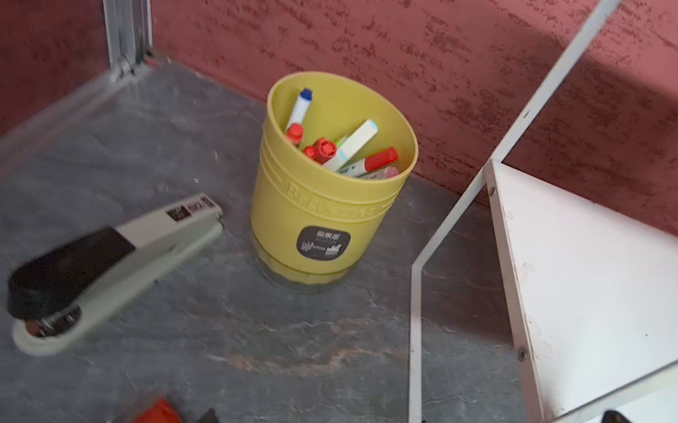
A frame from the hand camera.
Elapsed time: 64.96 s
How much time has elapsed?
The elapsed time is 64.96 s.

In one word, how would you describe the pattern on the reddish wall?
Mottled

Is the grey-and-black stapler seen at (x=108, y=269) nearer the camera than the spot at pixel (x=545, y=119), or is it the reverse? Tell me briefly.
Should be the grey-and-black stapler seen at (x=108, y=269).

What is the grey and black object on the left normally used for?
Fastening sheets of paper together

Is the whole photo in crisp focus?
No, parts of it are blurry, especially toward the left and bottom edges.

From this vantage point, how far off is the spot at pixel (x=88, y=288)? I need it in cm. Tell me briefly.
Approximately 28.5 centimeters.

